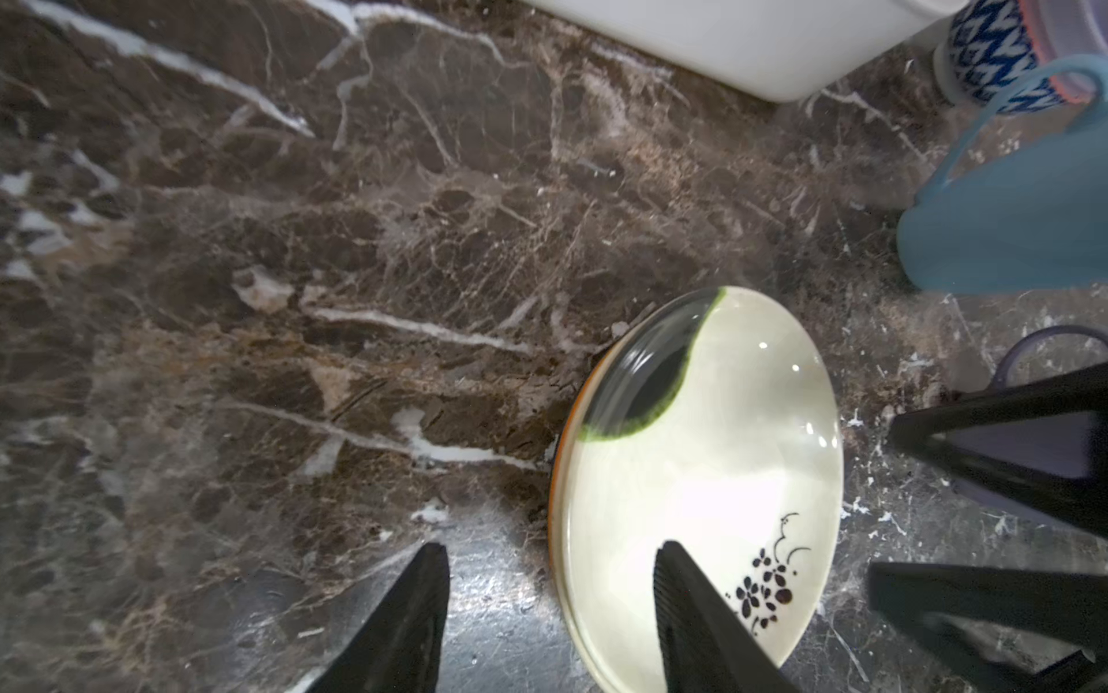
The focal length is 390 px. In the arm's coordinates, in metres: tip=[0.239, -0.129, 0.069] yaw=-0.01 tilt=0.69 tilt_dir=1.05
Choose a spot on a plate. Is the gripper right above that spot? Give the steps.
Plate: pixel (702, 413)
Going straight down, the gripper lands at: (484, 505)
Gap right in the picture ≈ 0.090 m
Gap up in the picture ≈ 0.033 m
Picture right, in the arm's axes = (cos(yaw), sin(yaw)) = (cos(-0.01), sin(-0.01)) = (1.000, -0.010)
Picture up, in the arm's axes = (-sin(yaw), cos(yaw)) = (0.010, 1.000)
Move = gap right * picture right + gap up * picture up = 0.090 * (1.000, -0.010) + 0.033 * (0.010, 1.000) = (0.090, 0.032) m
New position = tip + move = (0.239, -0.129) + (0.090, 0.032) = (0.329, -0.097) m
Length of the move = sqrt(0.090^2 + 0.032^2) = 0.096 m
Lined up (within 0.02 m)? 0.096 >= 0.02, so no
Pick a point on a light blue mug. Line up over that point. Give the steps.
Light blue mug: pixel (1007, 221)
Going straight down, the gripper lands at: (484, 505)
Gap right in the picture ≈ 0.279 m
Gap up in the picture ≈ 0.130 m
Picture right, in the arm's axes = (cos(yaw), sin(yaw)) = (cos(-0.01), sin(-0.01)) = (1.000, -0.010)
Picture up, in the arm's axes = (-sin(yaw), cos(yaw)) = (0.010, 1.000)
Move = gap right * picture right + gap up * picture up = 0.279 * (1.000, -0.010) + 0.130 * (0.010, 1.000) = (0.280, 0.127) m
New position = tip + move = (0.239, -0.129) + (0.280, 0.127) = (0.519, -0.002) m
Length of the move = sqrt(0.280^2 + 0.127^2) = 0.307 m
Lined up before the move (within 0.02 m)? 0.307 >= 0.02, so no
